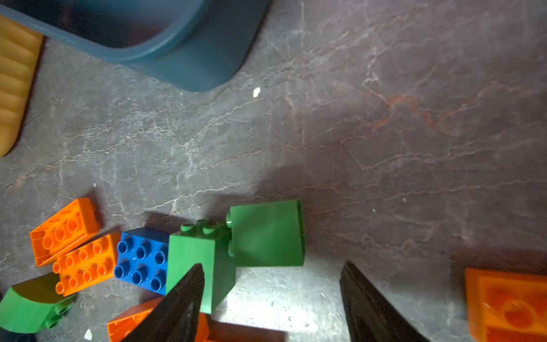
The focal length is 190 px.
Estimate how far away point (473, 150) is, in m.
0.110
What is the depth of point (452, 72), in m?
0.116
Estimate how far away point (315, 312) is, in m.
0.124
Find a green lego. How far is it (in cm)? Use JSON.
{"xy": [198, 245], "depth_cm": 11.5}
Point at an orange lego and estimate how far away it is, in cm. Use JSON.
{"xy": [71, 227], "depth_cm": 16.8}
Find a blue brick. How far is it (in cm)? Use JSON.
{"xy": [143, 245], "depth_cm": 13.6}
